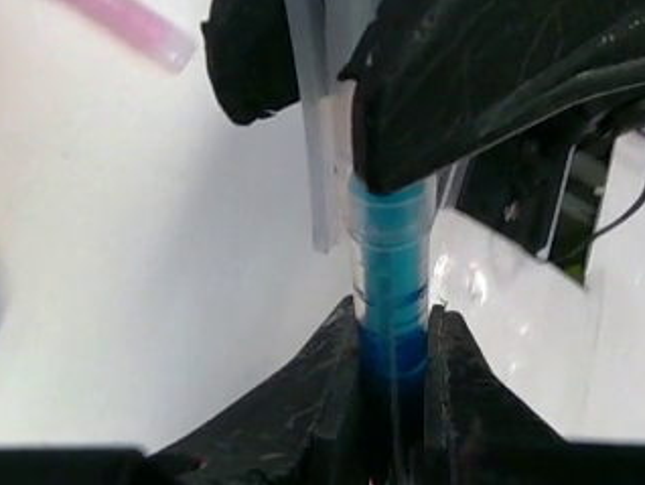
Which has the lower depth value, the spot at pixel (508, 102) or the spot at pixel (21, 139)? Return JSON. -> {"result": "spot at pixel (508, 102)"}
How far from the camera would you say the spot at pixel (1, 230) is (centimetres)? Return JSON. -> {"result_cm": 41.3}
For my depth test, please say which of the spot at pixel (254, 479) and the spot at pixel (479, 307) is the farther object. Return JSON. -> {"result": "spot at pixel (479, 307)"}
Which one is more distant from the lens: the spot at pixel (360, 163) or the spot at pixel (7, 378)? Return JSON. -> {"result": "spot at pixel (7, 378)"}
Give me the direct distance from the spot at pixel (508, 102) to the spot at pixel (479, 307). Use centimetres. Return JSON. -> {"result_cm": 43.5}
